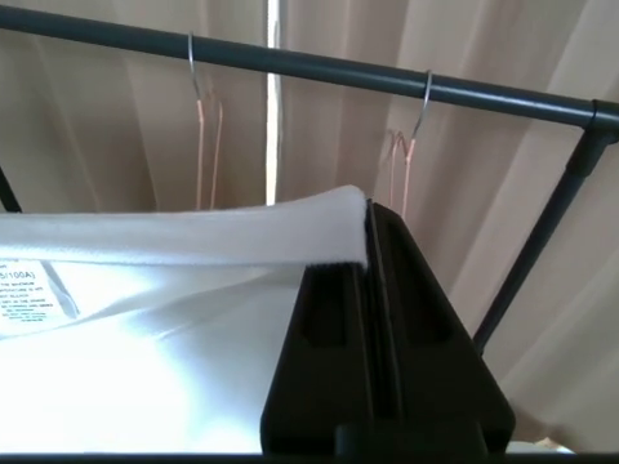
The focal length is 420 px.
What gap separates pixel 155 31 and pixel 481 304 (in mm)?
768

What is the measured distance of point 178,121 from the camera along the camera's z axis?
78.2 centimetres

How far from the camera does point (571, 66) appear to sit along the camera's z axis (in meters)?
0.547

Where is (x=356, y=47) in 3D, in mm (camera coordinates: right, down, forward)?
(72, -278, 630)

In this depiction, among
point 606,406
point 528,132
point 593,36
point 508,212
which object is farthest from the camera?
point 606,406

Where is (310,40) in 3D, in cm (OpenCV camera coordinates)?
(0.3, -28.5, 62.9)

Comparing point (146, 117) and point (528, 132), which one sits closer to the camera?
point (528, 132)

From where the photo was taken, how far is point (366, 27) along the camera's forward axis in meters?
0.606

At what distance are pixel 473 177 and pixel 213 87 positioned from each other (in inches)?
18.42

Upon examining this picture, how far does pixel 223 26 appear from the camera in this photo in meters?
0.653

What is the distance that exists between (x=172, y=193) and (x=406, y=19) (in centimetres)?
58.2

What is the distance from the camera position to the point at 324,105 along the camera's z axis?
2.308 feet

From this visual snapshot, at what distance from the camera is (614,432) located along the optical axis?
1127mm

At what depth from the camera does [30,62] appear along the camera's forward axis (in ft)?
2.572

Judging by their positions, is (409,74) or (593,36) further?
(593,36)

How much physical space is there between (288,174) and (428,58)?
32.5 centimetres

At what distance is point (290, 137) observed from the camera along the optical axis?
75.1 cm

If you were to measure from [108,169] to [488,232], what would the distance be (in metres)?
0.778

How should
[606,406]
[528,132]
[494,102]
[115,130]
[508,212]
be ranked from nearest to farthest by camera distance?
[494,102] → [528,132] → [508,212] → [115,130] → [606,406]

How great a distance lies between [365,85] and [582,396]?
3.553ft

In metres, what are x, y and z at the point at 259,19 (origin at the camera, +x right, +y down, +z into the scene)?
(-0.072, -0.312, 0.624)

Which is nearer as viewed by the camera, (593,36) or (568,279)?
(593,36)

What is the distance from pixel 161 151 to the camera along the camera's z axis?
2.733 ft
